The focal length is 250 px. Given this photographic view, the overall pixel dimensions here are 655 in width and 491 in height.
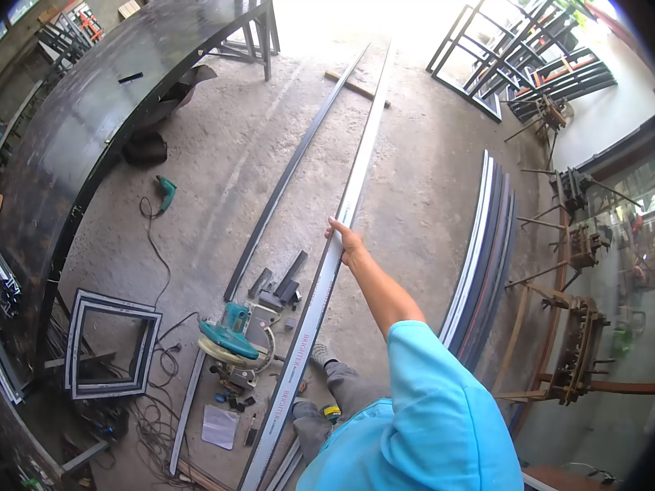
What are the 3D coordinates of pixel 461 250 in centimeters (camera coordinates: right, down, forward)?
(94.2, 2.6, 159.8)

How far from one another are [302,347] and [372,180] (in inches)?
49.40

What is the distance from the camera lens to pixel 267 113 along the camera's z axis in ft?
5.271

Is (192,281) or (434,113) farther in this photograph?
(434,113)

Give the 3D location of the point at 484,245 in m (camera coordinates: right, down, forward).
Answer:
(1.175, -0.006, 1.613)

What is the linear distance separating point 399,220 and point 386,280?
1130 millimetres

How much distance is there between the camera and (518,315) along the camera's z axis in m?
1.406

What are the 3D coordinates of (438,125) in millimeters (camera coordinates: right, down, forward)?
(999, -1060, 1899)

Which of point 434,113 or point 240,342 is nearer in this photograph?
point 240,342

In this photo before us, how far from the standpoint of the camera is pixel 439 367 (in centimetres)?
24.2

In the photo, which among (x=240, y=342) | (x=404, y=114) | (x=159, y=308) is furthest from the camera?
(x=404, y=114)

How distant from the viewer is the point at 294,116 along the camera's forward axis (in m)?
1.617

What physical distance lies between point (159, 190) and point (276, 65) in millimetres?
1414

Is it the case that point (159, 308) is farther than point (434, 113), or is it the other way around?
point (434, 113)

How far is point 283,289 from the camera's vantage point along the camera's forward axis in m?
1.330

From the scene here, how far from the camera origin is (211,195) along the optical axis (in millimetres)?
1398

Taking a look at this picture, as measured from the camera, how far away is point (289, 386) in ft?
1.688

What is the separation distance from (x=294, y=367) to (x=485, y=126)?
2.734m

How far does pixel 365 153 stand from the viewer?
2.688 ft

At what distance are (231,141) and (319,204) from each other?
0.754 meters

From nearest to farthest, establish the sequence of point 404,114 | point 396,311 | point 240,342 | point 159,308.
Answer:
point 396,311 < point 240,342 < point 159,308 < point 404,114

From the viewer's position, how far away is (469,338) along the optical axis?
142.0 centimetres

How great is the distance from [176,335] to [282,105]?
171.9 cm
